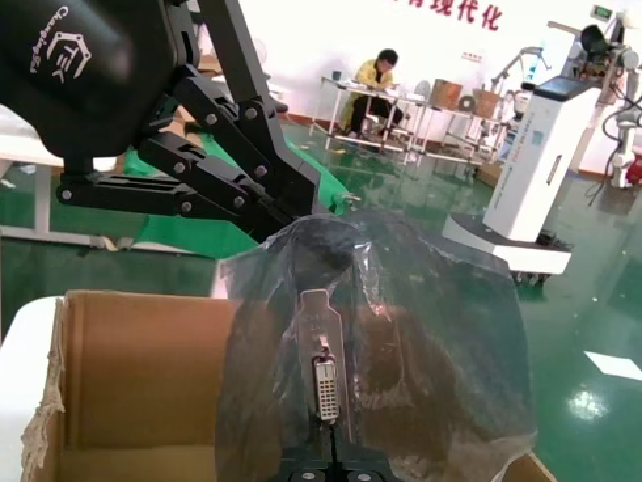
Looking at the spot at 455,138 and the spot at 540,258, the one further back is the spot at 455,138.
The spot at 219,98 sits 0.21 meters from the camera.
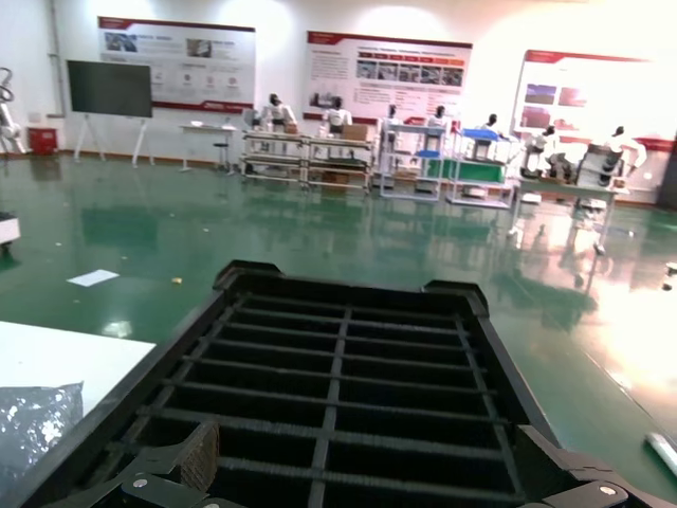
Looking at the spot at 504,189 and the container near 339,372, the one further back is the spot at 504,189.
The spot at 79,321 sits 2.16 meters from the camera.
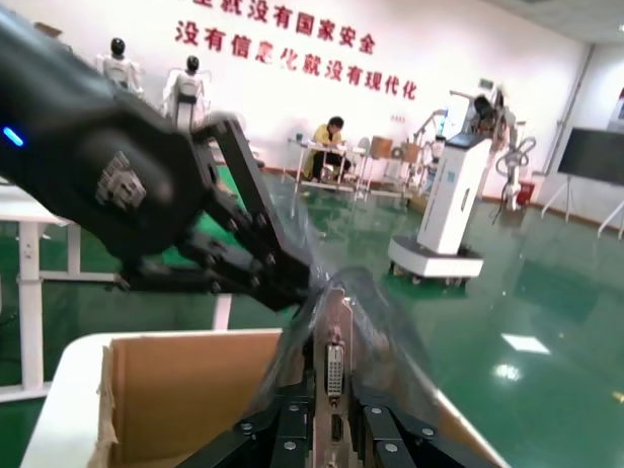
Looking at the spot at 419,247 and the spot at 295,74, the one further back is the spot at 295,74.
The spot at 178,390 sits 0.44 meters from the camera.
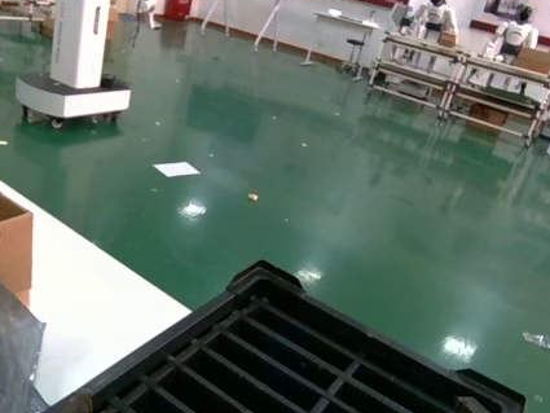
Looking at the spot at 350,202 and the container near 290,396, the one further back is the spot at 350,202.
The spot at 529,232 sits 3.60 meters from the camera.
